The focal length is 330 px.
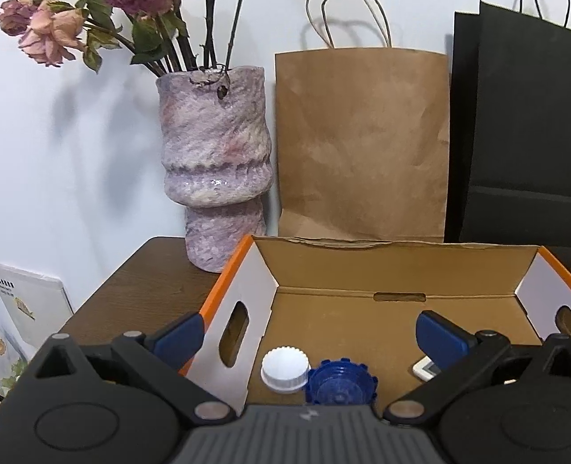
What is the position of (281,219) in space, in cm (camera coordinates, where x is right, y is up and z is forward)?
(-0.5, 1.6, 42.5)

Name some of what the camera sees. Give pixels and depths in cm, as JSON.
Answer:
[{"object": "open cardboard box", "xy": [402, 264], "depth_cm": 32.8}, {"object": "blue toothed cap", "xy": [341, 385], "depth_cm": 22.0}, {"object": "dark wooden worktop", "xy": [135, 286], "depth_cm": 38.2}, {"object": "white ribbed cap", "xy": [286, 369], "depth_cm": 24.3}, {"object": "taller black paper bag", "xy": [544, 148], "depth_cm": 26.7}, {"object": "brown paper bag", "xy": [360, 144], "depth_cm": 35.4}]

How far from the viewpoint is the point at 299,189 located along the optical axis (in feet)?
1.326

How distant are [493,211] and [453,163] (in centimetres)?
7.5

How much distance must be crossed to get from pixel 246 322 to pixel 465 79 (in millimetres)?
331

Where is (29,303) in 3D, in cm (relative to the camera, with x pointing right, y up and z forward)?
(-74.9, -20.4, 73.5)

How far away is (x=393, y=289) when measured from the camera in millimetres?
343

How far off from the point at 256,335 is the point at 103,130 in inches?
16.97

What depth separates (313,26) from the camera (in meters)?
0.360

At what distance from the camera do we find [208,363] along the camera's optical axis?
0.208 meters

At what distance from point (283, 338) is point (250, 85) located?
25.7 centimetres

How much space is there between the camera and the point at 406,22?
1.099 ft

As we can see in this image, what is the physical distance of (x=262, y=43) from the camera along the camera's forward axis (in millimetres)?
383

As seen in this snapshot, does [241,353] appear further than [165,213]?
No

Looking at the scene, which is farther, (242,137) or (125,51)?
(125,51)

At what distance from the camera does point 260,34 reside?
14.90 inches

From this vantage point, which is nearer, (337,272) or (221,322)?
(221,322)

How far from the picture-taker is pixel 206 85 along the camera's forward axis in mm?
299
